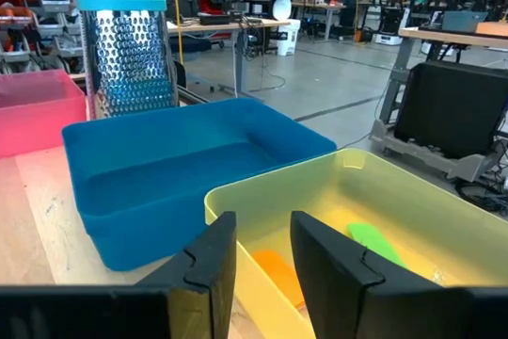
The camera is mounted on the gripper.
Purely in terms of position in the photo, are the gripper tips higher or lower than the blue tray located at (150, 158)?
lower
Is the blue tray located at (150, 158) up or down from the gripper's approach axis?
down
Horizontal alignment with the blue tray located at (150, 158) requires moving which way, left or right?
left
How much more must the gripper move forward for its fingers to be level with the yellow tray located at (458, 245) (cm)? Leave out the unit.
12.3
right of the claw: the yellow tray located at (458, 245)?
yep
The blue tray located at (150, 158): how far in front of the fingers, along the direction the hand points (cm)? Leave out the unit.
28.4
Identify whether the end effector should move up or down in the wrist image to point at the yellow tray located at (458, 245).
down
